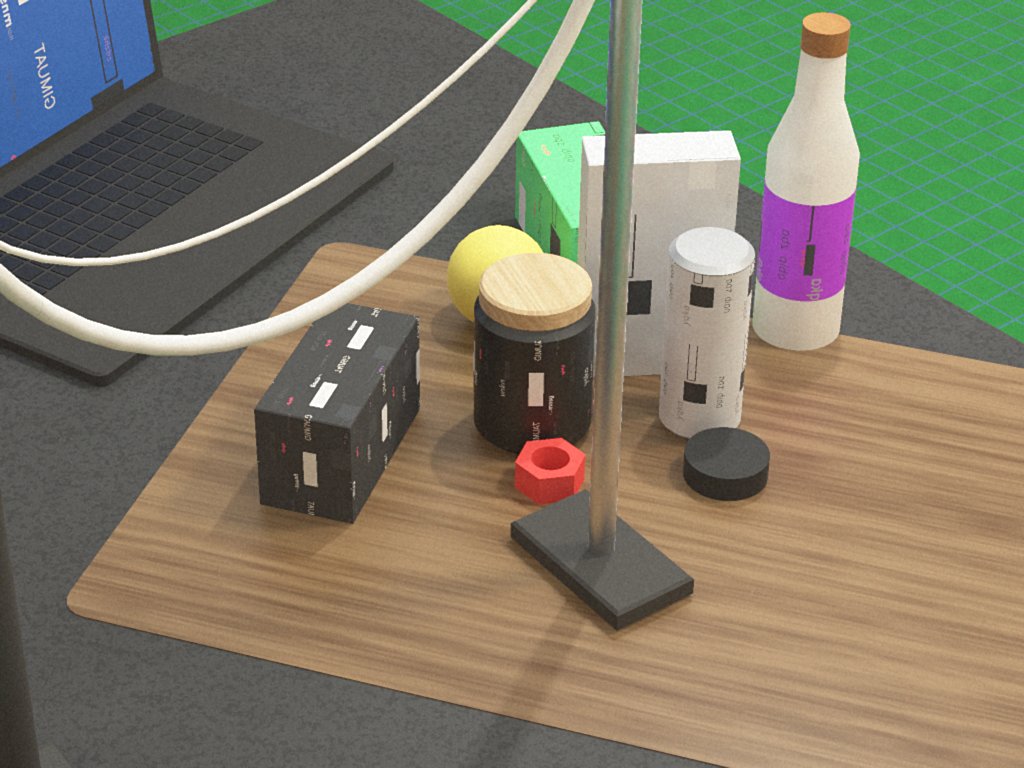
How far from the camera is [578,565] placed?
138.9 centimetres

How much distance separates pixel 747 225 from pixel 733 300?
11.42 inches

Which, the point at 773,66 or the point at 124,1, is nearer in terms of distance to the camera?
the point at 124,1

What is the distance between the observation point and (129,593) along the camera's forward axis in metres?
1.386

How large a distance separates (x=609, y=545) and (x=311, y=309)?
30.9cm

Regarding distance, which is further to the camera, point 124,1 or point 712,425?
point 124,1

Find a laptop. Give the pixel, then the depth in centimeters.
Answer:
(139, 181), 174.4 centimeters

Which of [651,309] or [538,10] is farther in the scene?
[538,10]

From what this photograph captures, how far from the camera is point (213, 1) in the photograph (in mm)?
3779

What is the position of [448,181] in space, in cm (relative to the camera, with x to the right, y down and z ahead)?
(-4.8, -15.3, 177.5)

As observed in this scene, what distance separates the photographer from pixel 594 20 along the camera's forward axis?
12.279 feet

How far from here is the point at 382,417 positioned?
145.8cm

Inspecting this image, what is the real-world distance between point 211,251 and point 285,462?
29.0 centimetres

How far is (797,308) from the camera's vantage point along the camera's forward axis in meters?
1.579

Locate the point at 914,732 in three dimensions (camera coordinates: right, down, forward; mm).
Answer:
(222, 192, 1300)

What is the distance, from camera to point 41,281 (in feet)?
5.359

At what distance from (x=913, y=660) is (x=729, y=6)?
8.401ft

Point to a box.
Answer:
(338, 412)

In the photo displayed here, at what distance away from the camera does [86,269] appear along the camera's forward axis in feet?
5.408
